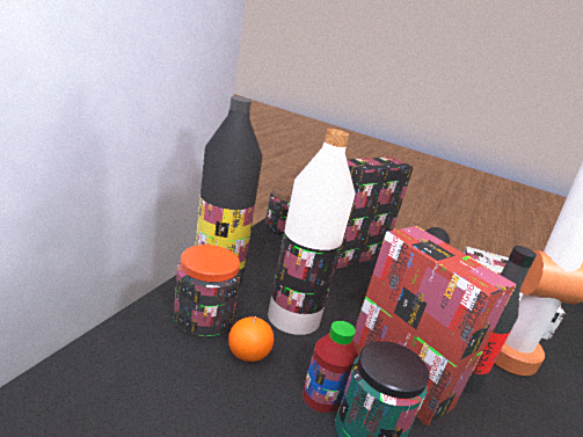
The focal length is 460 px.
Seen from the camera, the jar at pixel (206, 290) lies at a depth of 62.8 centimetres.
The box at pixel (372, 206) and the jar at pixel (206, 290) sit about 41.3 centimetres from each other.
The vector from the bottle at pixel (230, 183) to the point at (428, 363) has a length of 37.9 centimetres.
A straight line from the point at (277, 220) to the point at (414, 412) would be 58.0 centimetres long.
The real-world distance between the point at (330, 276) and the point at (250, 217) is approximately 16.4 centimetres.
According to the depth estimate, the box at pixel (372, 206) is 91.1 centimetres from the camera.
